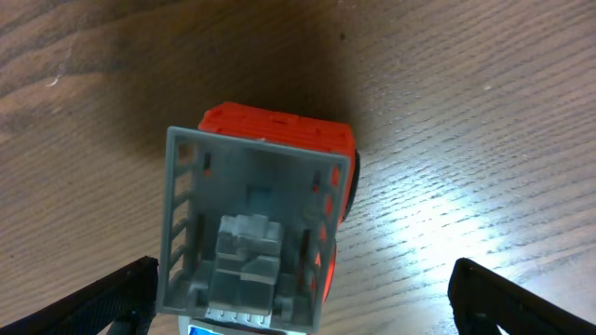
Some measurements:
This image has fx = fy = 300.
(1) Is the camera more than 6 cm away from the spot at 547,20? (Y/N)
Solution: Y.
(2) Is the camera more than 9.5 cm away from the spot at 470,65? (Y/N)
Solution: Y.
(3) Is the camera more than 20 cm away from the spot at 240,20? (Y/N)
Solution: N.
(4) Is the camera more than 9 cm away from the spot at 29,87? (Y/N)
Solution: Y.
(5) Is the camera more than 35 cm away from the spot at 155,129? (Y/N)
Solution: N.
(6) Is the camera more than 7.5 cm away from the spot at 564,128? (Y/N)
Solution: Y.
